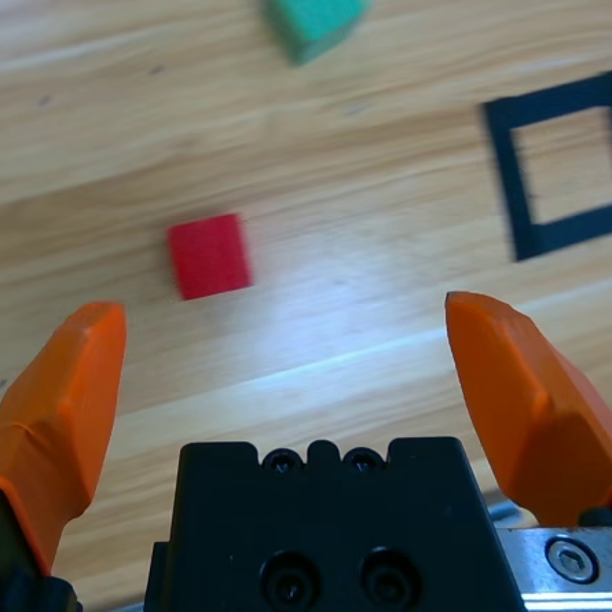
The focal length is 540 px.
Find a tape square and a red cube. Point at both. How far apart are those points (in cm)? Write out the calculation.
Tape square: pixel (570, 164), depth ≈ 34.3 cm
Red cube: pixel (209, 256), depth ≈ 28.4 cm
Gap in the image plane ≈ 23.4 cm
Depth gap = 34.3 - 28.4 = 5.9 cm
Straight-line distance = sqrt(gap in the image plane^2 + depth gap^2) = sqrt(23.4^2 + 5.9^2) = 24.1 cm
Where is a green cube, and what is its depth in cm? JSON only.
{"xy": [317, 3], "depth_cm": 28.3}
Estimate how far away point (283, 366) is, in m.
0.334
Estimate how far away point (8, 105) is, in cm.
31.1
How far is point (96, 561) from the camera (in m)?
0.330
